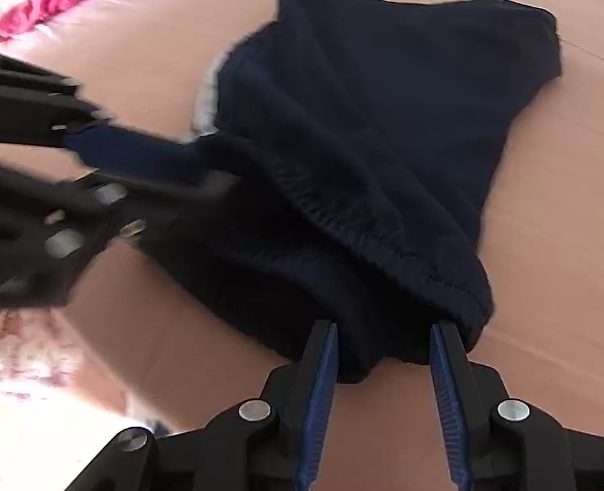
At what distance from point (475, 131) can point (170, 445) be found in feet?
0.666

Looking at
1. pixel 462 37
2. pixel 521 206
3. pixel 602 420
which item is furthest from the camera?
pixel 462 37

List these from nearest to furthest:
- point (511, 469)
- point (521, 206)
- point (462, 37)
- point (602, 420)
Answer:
point (511, 469)
point (602, 420)
point (521, 206)
point (462, 37)

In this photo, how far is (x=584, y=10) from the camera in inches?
11.71

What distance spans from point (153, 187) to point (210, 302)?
5.6cm

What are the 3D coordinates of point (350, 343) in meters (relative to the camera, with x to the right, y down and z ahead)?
(0.017, 0.035, 0.147)

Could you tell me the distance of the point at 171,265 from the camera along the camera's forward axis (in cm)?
18.3

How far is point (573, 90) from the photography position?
232 millimetres

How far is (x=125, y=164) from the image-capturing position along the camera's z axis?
0.143 meters

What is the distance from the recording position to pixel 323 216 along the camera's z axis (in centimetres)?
16.0

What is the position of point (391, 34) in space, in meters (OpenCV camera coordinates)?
(0.055, -0.140, 0.247)

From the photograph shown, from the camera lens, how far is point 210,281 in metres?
0.175

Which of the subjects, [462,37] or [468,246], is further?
[462,37]

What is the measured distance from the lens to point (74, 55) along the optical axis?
32.7cm

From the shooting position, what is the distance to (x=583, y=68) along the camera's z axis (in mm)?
245

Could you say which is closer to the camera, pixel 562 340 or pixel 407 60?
pixel 562 340

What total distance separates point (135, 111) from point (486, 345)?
257 millimetres

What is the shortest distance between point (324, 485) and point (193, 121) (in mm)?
201

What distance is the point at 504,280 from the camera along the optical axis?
168 mm

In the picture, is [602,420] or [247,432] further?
[602,420]

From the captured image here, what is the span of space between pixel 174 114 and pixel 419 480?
244 mm

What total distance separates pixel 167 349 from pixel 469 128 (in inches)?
7.38

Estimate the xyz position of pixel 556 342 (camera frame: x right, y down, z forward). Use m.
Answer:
(0.105, 0.043, 0.148)
